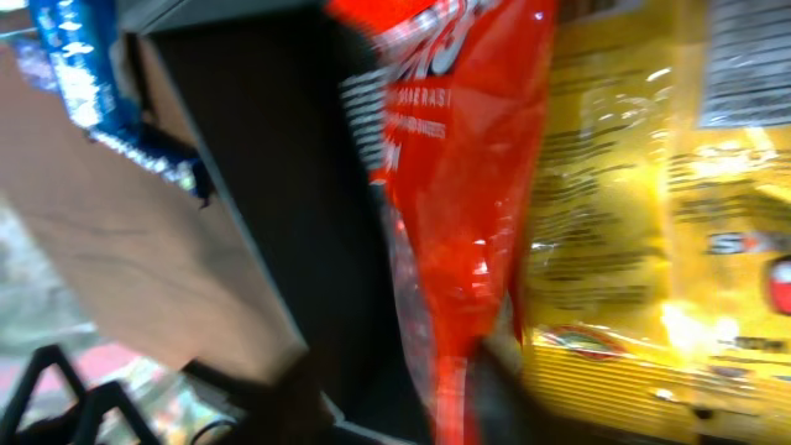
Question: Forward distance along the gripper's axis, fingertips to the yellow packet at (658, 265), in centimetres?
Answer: 2.6 centimetres.

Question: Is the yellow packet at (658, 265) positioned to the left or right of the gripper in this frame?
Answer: Right.

